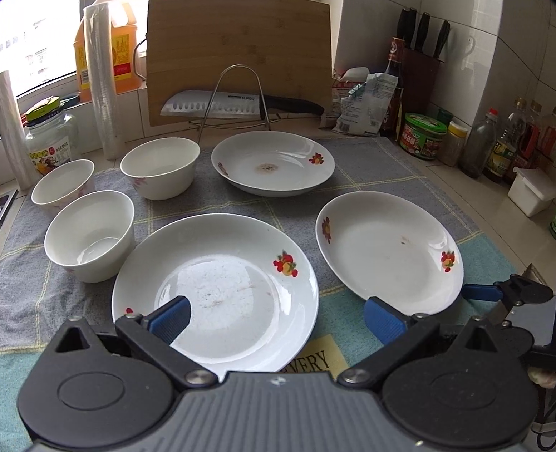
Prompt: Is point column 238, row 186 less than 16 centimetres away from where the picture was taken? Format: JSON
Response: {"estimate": false}

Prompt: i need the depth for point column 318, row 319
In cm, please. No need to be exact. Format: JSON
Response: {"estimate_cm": 24}

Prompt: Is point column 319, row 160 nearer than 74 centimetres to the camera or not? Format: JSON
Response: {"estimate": true}

